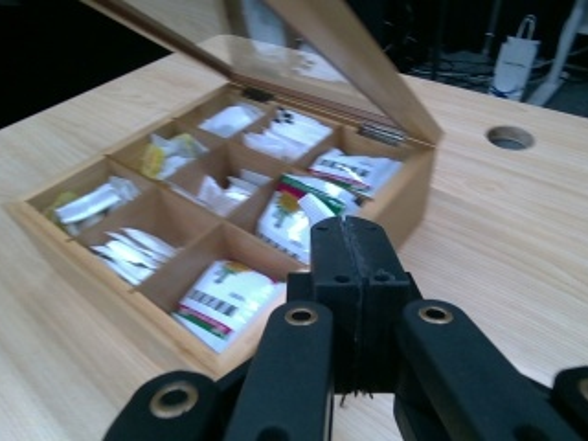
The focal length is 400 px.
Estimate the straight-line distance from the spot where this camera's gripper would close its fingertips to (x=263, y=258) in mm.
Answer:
144

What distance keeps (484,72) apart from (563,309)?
1855 mm

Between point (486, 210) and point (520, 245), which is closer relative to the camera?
point (520, 245)

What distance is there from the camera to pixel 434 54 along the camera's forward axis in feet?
6.13

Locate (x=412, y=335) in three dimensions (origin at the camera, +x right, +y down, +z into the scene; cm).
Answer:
(2.0, 2.0, 6.7)

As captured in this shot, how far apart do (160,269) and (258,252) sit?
5.9cm

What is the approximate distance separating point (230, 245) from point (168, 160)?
111 mm

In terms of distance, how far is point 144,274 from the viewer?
0.791 ft

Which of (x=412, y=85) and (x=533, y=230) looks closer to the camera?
(x=533, y=230)

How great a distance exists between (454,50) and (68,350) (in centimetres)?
219.1

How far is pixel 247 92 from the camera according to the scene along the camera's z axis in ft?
1.28

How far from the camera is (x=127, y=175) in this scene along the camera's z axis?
0.32 meters

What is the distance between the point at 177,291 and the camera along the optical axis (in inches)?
9.87

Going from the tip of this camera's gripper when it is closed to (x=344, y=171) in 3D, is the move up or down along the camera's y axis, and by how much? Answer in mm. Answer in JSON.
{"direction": "up", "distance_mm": 45}

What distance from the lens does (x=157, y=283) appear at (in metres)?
0.24

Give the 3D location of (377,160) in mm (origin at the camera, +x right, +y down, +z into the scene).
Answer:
(64, -46, 303)

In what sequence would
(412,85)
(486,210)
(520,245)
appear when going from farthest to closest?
(412,85)
(486,210)
(520,245)

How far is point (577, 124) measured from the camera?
1.430 ft

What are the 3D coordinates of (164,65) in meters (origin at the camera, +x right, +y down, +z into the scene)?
(-0.207, -0.249, 0.645)

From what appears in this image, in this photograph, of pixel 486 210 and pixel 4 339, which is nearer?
pixel 4 339

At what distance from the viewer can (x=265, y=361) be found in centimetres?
6.1

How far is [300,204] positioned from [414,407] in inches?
8.17

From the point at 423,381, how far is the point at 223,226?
21.3cm

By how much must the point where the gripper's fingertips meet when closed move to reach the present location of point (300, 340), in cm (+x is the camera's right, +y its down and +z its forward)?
(-1.2, 1.1, -4.7)

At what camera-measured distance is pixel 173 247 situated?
313 millimetres

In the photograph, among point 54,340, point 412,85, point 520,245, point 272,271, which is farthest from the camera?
point 412,85

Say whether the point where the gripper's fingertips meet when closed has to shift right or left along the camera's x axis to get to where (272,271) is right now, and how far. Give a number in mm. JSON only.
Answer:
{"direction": "left", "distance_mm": 26}
